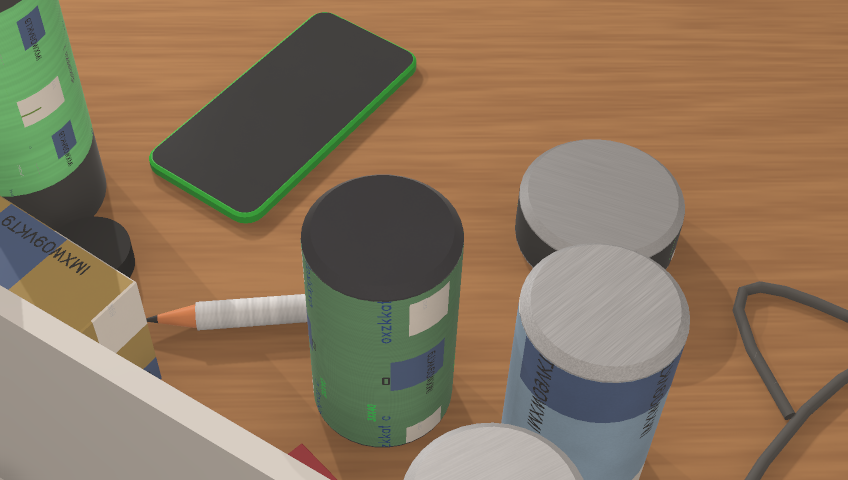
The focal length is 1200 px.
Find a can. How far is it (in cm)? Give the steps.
Position in the image: (598, 201)
Endpoints: (518, 202), (684, 205)
Size in pixels = sqrt((684 - 518)^2 + (205 - 202)^2) = 166 px
Physical size: about 8.4 cm
Depth = focal length * physical size / size in pixels = 1200 * 8.4 / 166 = 60.7 cm
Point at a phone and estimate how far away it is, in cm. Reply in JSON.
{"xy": [282, 116], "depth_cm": 68.1}
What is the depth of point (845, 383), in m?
0.582
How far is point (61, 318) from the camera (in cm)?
50.4
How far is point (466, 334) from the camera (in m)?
0.599
